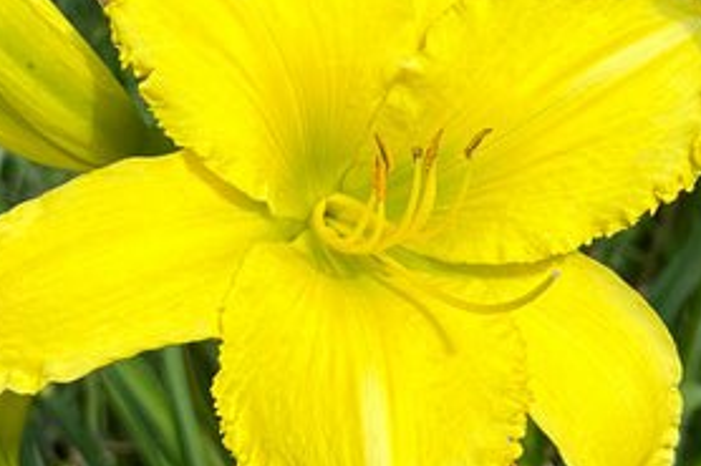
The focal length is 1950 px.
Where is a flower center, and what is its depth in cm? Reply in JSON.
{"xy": [409, 202], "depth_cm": 31.6}
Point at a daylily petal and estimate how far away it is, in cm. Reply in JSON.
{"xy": [563, 107], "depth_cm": 30.8}
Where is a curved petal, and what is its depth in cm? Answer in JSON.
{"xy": [94, 273], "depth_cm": 28.3}
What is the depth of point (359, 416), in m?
0.286
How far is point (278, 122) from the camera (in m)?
0.311
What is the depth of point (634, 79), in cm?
30.6
